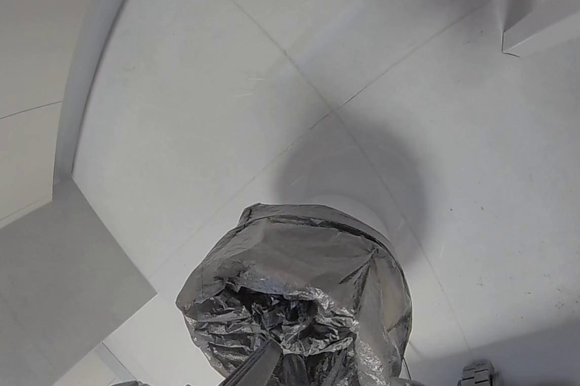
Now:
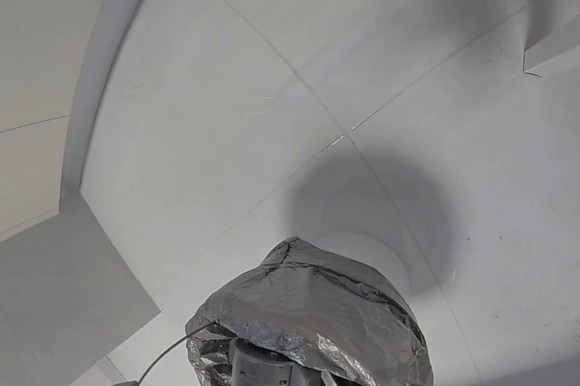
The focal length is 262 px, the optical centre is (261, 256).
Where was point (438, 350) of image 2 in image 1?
[425, 317]
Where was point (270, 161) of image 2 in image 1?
[261, 139]
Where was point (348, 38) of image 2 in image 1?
[335, 20]
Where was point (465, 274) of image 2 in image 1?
[449, 244]
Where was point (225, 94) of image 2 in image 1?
[217, 75]
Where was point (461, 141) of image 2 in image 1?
[442, 117]
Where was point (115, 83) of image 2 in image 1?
[106, 67]
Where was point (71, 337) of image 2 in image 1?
[69, 322]
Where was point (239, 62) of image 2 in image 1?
[229, 44]
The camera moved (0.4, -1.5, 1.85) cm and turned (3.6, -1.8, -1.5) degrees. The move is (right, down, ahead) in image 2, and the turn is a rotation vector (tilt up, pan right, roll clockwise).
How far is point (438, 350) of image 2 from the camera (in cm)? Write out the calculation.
In image 1: (425, 317)
Lens distortion: too large to triangulate
Estimated depth ≈ 38.0 cm
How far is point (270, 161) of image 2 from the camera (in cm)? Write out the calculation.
In image 1: (261, 139)
Lens distortion: small
With the camera's turn undone = (261, 139) rotated by (-3.6, 1.8, 1.5) degrees = (272, 158)
Shift in y = 158 − 161 = -3 px, too small to triangulate
Estimated depth ≈ 39.0 cm
